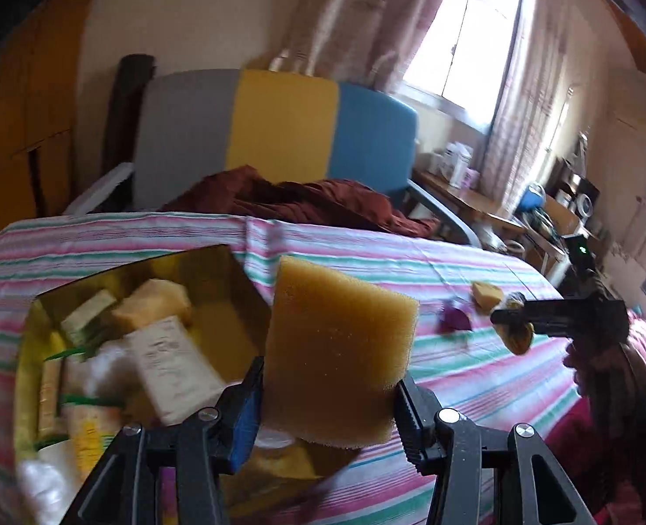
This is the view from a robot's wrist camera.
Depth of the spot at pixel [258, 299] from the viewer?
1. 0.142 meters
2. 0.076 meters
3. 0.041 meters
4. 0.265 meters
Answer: 4
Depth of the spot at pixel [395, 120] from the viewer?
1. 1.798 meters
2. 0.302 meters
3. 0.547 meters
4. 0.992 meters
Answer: 4
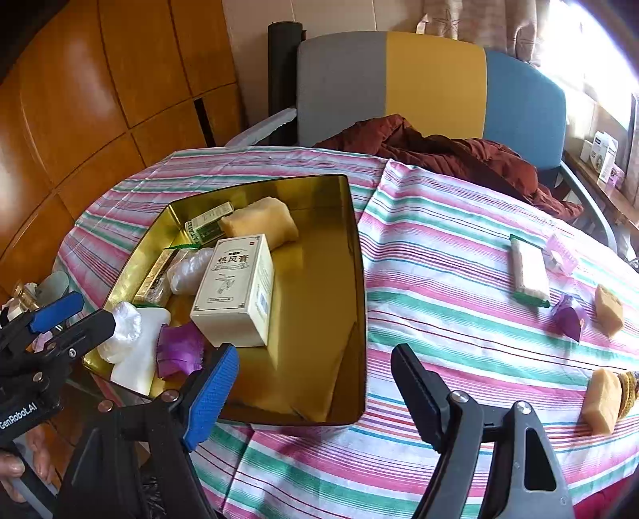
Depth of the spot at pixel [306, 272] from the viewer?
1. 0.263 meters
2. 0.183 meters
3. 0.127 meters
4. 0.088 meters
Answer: 1
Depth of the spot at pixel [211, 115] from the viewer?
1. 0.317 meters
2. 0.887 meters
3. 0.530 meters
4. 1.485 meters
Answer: 2
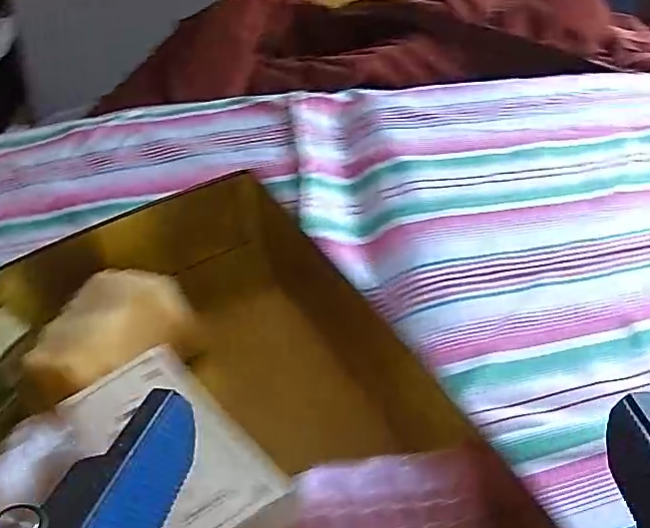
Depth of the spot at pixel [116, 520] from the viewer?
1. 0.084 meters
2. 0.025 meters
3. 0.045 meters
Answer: 1
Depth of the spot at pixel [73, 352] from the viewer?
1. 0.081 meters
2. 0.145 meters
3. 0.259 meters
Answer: 3
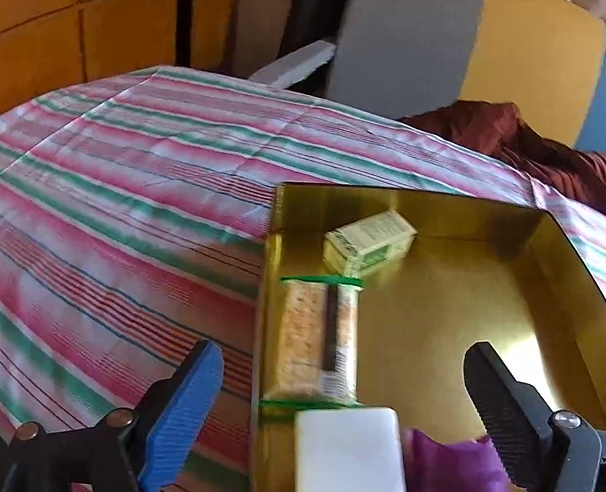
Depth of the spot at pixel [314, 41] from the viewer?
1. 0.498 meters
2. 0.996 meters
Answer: 2
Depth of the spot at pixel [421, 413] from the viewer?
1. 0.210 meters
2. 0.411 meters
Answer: 1
